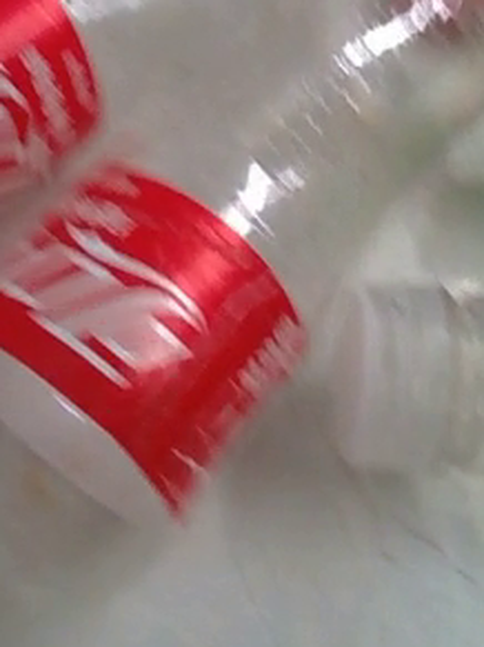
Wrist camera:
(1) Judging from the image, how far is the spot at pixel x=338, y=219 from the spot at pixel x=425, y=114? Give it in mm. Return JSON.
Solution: {"value_mm": 45}
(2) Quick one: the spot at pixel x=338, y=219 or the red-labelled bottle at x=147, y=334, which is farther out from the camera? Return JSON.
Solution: {"value": "spot at pixel x=338, y=219"}
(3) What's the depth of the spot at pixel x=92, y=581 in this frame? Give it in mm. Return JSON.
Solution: {"value_mm": 194}
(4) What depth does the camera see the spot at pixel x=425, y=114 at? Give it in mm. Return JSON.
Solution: {"value_mm": 216}
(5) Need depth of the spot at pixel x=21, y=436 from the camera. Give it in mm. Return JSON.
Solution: {"value_mm": 149}
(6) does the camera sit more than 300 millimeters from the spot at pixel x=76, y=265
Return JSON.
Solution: {"value": false}
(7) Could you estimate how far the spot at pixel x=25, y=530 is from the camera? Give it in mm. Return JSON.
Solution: {"value_mm": 197}
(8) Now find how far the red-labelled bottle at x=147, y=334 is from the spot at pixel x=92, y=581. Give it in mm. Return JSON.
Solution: {"value_mm": 70}
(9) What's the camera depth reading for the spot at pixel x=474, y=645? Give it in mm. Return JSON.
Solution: {"value_mm": 199}
